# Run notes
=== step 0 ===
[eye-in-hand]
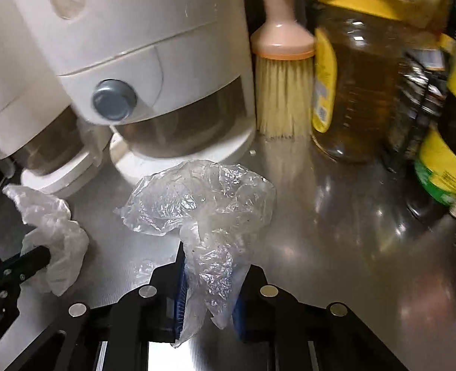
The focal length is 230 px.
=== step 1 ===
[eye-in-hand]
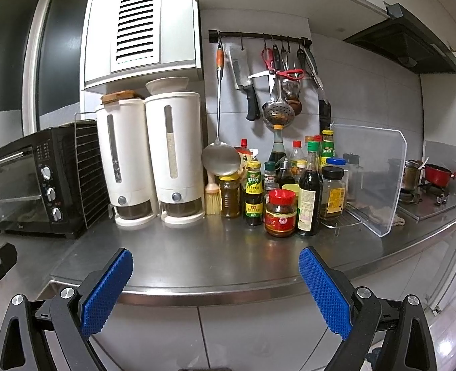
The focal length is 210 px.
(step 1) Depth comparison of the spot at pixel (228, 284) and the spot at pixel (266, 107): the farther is the spot at pixel (266, 107).
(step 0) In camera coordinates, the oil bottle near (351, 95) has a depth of 0.133 m.
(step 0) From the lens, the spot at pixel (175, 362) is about 0.106 m away.
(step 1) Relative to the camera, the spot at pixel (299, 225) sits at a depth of 0.525 m.
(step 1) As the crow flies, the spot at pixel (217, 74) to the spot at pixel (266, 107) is 0.206 m.
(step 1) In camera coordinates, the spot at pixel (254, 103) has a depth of 0.675 m.
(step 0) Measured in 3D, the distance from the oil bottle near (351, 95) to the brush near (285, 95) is 0.056 m.
